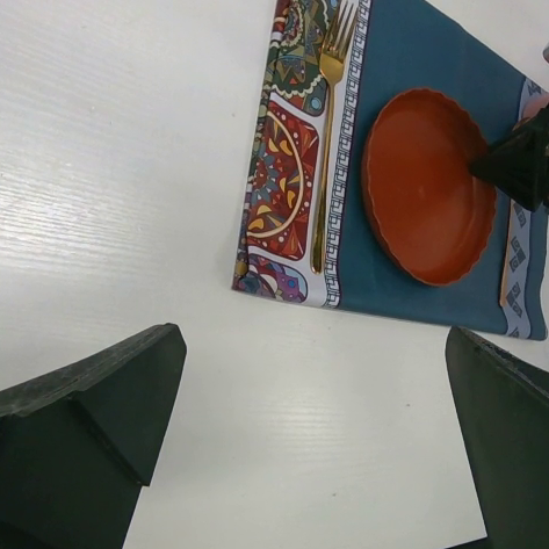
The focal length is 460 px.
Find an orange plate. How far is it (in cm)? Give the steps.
Location: (431, 211)
Opposite edges: (408, 90), (447, 284)
Size in pixels = sqrt((447 - 408)^2 + (284 - 90)^2) = 198 px
True size ≈ 17.7 cm
Depth = focal length * true size / size in pixels = 460 * 17.7 / 198 = 41.1 cm
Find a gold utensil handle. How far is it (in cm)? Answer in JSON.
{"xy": [319, 225], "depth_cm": 35.0}
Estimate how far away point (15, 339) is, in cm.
24.3
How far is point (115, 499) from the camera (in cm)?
10.5
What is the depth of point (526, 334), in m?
0.508
